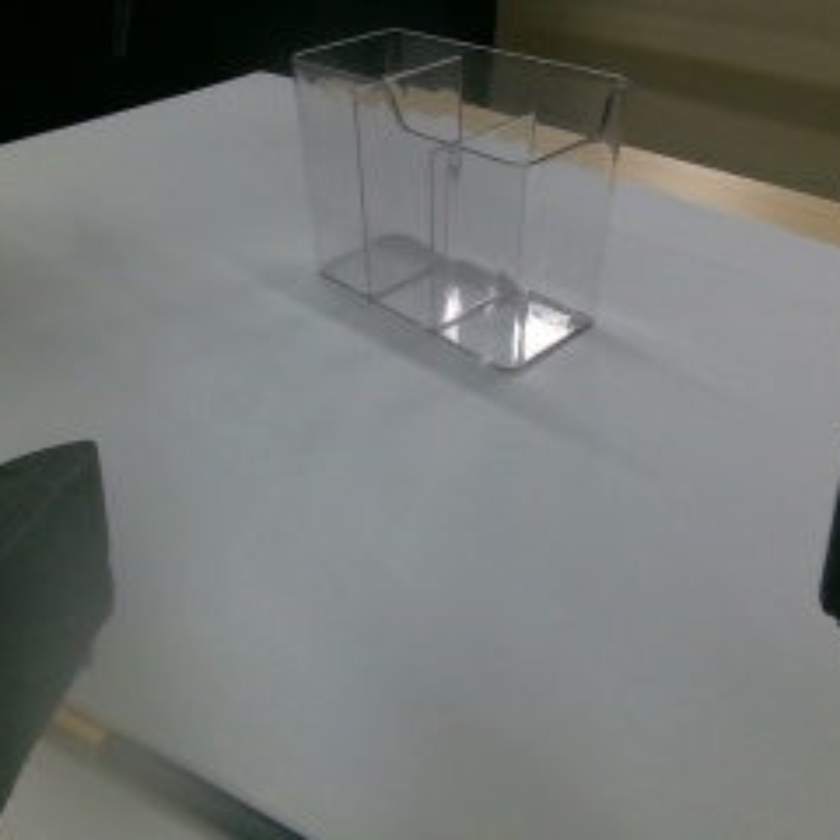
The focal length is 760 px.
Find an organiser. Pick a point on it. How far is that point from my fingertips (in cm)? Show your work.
Where the fingertips would meet: at (454, 463), depth ≈ 11.2 cm
Organiser: at (418, 169), depth ≈ 28.3 cm
Ahead = object depth - fingertip depth = 28.3 - 11.2 = 17.1 cm
Right of the fingertips ≈ 0.0 cm
Down from the fingertips ≈ -9.9 cm
Total distance = √(ahead² + right² + down²) = √(17.1² + 0.0² + (-9.9)²) = 19.8 cm
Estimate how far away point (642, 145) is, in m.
1.562
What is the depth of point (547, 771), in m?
0.180
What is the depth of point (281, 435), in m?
0.281
